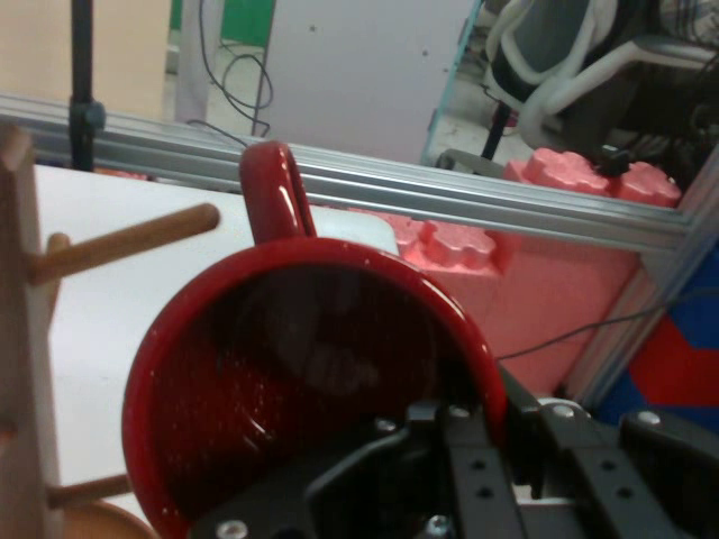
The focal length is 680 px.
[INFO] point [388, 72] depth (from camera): 114.2 cm
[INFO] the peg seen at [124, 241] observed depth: 20.4 cm
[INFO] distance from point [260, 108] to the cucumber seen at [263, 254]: cucumber not found
